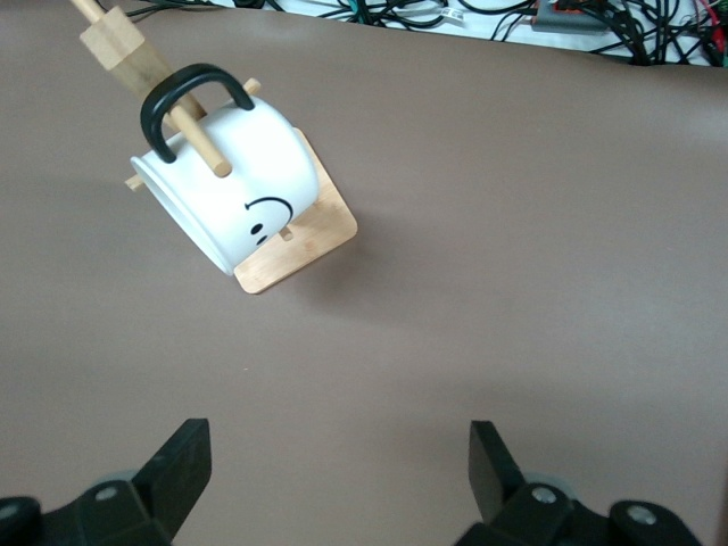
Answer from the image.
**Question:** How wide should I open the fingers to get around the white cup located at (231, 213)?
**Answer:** Around 10.7cm.

